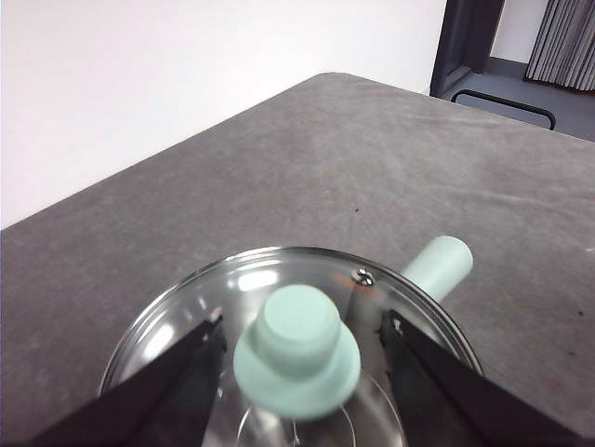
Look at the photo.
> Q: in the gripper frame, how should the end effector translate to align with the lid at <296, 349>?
Adjust 0.4 centimetres to the left and 2.2 centimetres down.
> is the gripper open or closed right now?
it's open, with a gap between the two dark fingers.
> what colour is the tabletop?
dark brownish grey
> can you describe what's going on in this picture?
a round, shiny lid with a pale mint green knob sits on a dark table, with a matching mint handle sticking out behind it. two blurry dark gripper fingers are in the foreground on either side of the knob. there's a white surface behind the table and a bit of the room visible in the top right corner.
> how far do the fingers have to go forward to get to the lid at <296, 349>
It's 1.9 centimetres.
